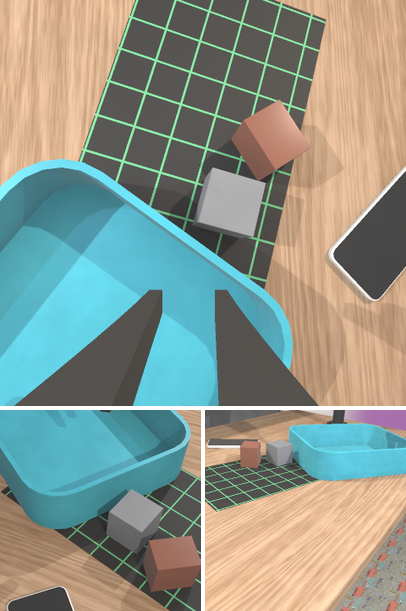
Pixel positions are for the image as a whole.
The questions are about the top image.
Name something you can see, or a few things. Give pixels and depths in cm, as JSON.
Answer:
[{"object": "phone", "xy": [390, 232], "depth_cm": 34.6}, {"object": "bin", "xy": [75, 285], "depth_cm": 29.9}, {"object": "block", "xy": [229, 204], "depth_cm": 27.9}]

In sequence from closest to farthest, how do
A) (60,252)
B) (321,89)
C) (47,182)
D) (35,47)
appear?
(47,182) → (60,252) → (35,47) → (321,89)

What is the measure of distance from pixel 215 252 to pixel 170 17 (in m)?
0.27

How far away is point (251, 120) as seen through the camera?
0.953 ft

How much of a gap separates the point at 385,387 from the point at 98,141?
1.328ft

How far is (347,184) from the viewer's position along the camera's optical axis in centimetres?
35.6

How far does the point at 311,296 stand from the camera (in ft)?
1.09

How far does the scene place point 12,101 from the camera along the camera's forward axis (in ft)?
1.04

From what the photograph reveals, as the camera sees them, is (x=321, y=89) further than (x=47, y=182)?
Yes

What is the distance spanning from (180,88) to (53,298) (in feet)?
0.83

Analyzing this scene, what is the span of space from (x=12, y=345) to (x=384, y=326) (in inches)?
14.98

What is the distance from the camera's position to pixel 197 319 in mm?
310

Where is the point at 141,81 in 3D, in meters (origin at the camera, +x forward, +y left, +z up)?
(0.337, 0.067, 0.132)

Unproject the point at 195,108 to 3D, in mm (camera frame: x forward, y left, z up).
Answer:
(342, 9, 104)

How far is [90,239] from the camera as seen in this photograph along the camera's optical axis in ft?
1.00

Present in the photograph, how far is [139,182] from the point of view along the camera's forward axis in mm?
323

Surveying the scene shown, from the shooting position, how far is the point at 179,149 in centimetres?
33.3

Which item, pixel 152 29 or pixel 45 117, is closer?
pixel 45 117
